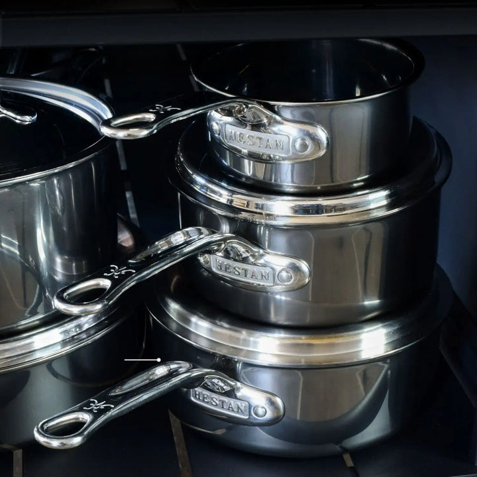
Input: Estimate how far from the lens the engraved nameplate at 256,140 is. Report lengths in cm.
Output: 80.2 centimetres
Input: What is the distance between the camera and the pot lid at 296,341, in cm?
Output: 85.6 centimetres
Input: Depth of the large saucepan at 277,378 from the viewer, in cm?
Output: 85.4 centimetres
